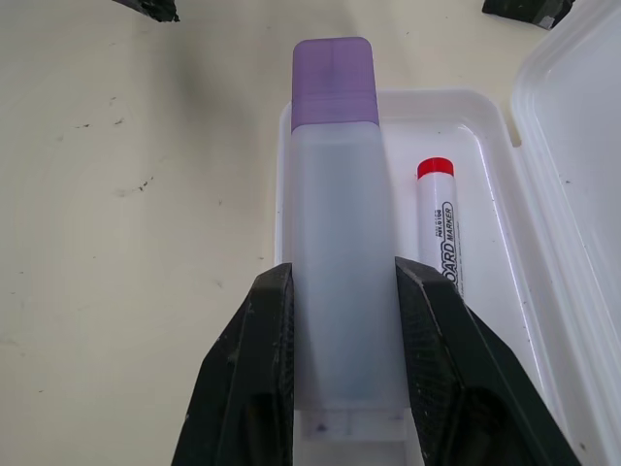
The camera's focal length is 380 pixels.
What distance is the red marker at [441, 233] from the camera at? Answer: 0.143 m
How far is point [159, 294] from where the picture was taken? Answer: 0.141 m
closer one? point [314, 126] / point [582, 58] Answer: Point [314, 126]
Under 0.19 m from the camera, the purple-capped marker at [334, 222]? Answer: Yes
